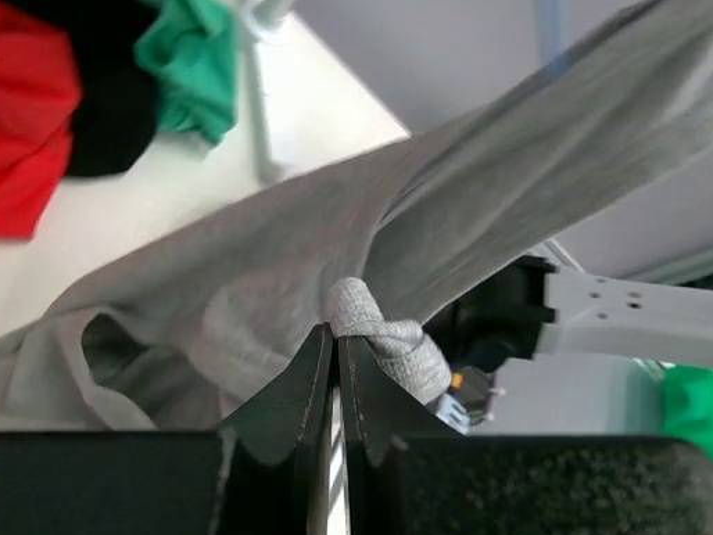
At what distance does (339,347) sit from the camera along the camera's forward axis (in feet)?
0.418

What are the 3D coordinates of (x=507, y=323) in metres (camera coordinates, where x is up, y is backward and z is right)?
(-0.045, -0.441, 0.121)

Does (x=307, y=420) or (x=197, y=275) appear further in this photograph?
(x=197, y=275)

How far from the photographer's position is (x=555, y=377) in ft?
2.236

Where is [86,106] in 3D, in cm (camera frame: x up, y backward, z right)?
(11.3, -37.3, -18.8)

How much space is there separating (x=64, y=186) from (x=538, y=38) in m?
0.511

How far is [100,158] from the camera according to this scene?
1.302 ft

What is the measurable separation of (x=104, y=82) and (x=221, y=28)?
0.090 metres

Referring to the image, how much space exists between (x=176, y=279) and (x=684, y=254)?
718mm

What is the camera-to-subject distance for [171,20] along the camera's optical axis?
0.355 meters

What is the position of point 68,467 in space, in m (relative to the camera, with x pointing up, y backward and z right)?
(-0.012, -0.032, -0.018)

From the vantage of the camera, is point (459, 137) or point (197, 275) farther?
point (197, 275)

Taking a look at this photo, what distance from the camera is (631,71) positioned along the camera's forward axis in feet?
0.495

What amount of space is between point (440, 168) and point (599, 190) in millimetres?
50

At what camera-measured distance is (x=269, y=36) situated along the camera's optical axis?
0.548 metres

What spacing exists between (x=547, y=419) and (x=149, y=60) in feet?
1.831

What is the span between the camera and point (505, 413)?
59.9 cm

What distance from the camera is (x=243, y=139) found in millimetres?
514

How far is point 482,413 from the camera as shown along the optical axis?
57.2 cm

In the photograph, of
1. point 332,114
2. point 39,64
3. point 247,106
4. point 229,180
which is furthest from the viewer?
point 332,114

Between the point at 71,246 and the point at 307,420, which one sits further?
the point at 71,246

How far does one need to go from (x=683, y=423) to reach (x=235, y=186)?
69.2cm

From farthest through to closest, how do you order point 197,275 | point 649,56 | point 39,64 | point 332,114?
point 332,114 > point 39,64 > point 197,275 > point 649,56
